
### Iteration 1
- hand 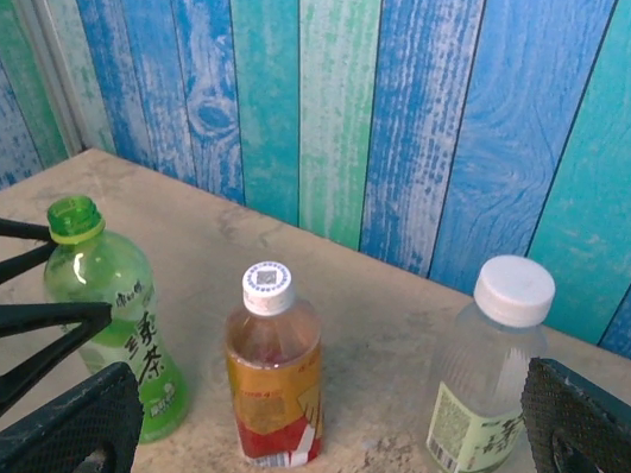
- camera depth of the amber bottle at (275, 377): 0.291 meters
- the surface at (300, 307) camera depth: 0.301 meters

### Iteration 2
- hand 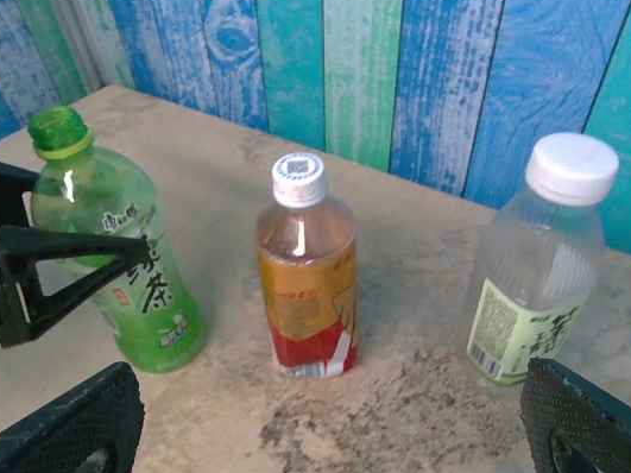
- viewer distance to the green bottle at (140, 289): 0.314 meters

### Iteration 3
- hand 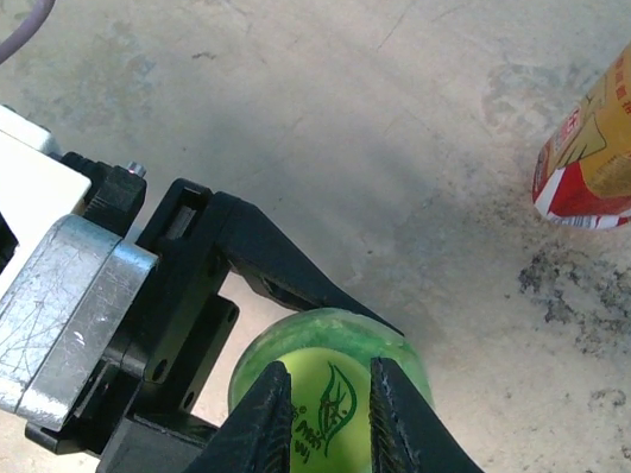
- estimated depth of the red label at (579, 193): 0.282 meters
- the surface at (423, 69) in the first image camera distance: 0.438 meters
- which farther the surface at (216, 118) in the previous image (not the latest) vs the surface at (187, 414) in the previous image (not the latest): the surface at (216, 118) in the previous image (not the latest)

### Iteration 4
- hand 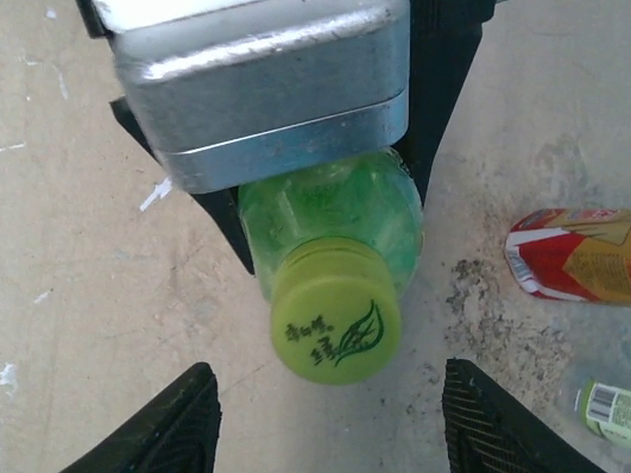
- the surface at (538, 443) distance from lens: 0.061 meters
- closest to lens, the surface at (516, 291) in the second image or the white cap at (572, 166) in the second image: the white cap at (572, 166) in the second image
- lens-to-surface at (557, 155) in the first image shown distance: 0.408 meters
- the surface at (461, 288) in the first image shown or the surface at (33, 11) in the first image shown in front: the surface at (461, 288) in the first image shown
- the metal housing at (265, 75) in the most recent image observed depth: 0.061 meters
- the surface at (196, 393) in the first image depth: 0.427 meters
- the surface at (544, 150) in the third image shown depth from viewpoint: 0.324 meters
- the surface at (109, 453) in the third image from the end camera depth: 0.086 meters
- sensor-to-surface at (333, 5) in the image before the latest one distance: 0.420 meters
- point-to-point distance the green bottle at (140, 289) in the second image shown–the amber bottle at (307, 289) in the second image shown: 0.116 meters
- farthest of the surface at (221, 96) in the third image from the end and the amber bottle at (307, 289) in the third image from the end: the surface at (221, 96) in the third image from the end
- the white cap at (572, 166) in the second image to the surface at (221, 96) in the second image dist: 0.551 meters
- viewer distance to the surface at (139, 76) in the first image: 0.671 meters
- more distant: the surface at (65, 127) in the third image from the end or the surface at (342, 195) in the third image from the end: the surface at (342, 195) in the third image from the end
